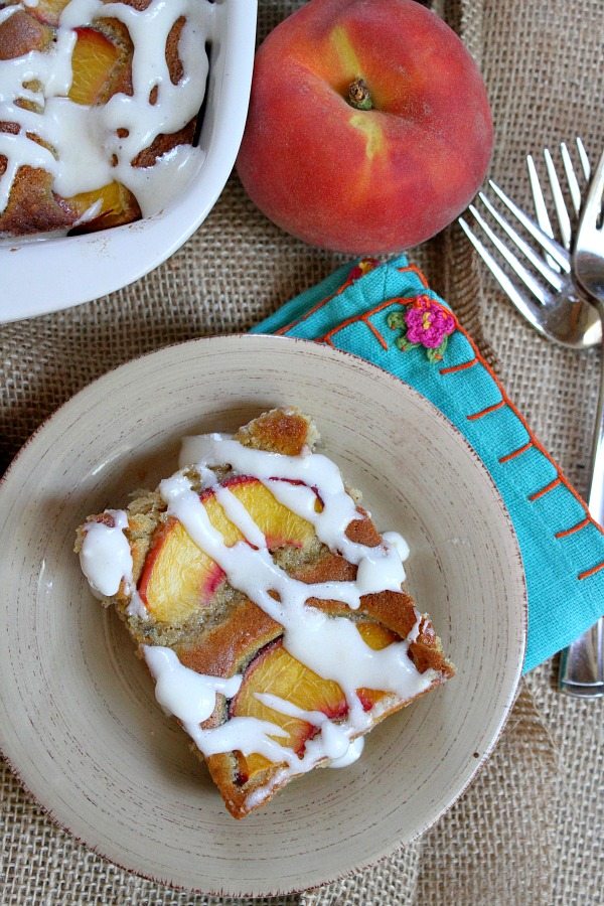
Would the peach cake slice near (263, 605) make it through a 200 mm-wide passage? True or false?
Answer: true
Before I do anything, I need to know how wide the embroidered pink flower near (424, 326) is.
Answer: approximately 21 mm
